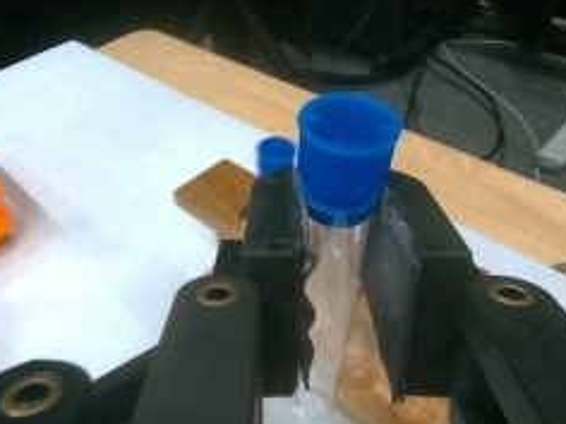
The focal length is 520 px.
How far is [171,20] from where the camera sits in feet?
5.023

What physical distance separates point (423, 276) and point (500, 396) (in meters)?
0.018

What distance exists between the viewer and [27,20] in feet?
3.615

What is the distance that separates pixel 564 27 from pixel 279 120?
1.889 metres

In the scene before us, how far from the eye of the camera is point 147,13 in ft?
4.738

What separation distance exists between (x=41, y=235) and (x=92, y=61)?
255 mm

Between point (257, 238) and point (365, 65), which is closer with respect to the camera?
point (257, 238)

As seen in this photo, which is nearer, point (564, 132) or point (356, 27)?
point (564, 132)

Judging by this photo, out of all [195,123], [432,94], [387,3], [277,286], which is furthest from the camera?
[432,94]

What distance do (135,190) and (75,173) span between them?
0.186 feet

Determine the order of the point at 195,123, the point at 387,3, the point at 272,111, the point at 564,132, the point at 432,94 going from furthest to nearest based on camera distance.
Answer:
the point at 432,94 > the point at 387,3 > the point at 564,132 > the point at 272,111 > the point at 195,123

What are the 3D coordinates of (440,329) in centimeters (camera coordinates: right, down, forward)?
(2.3, 1.7, 7.7)

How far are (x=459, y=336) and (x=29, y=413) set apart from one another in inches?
2.17

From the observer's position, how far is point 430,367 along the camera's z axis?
0.080 meters

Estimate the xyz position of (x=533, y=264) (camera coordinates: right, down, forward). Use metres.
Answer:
(0.154, 0.032, 0.320)

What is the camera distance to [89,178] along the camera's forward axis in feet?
1.312

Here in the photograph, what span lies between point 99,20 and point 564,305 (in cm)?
129.5

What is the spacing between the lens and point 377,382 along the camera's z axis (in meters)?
0.253

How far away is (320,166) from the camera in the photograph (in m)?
0.069

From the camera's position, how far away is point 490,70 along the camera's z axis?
1.722m

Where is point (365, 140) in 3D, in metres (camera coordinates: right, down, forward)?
(0.011, -0.010, 0.072)

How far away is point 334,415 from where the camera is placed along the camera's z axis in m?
0.258

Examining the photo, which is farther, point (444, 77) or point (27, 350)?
point (444, 77)
